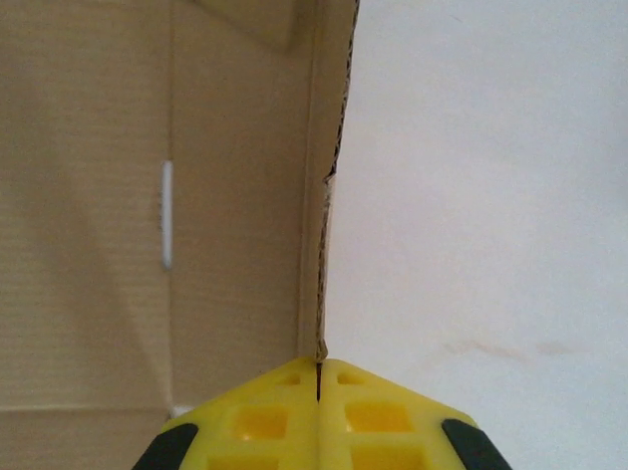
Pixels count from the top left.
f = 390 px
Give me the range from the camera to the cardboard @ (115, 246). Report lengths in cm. That's 14.3 centimeters.
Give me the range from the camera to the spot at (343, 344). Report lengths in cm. That's 16.4 centimeters.
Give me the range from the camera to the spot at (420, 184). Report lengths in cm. That's 15.6 centimeters.
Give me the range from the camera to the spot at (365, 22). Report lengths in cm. That's 14.1 centimeters.
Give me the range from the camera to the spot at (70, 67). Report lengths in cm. That's 13.0 centimeters.
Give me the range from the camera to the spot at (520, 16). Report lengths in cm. That's 15.0 centimeters.
